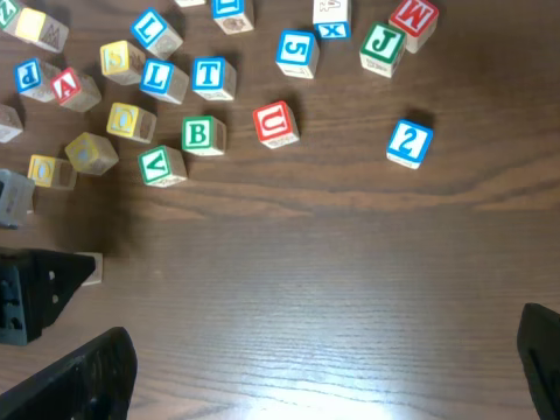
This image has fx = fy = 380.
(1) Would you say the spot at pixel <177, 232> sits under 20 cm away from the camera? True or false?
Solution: false
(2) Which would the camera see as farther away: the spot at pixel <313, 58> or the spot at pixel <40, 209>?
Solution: the spot at pixel <40, 209>
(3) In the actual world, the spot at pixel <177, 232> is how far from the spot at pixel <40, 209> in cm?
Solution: 16.9 cm
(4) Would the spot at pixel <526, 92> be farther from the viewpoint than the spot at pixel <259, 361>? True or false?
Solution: false
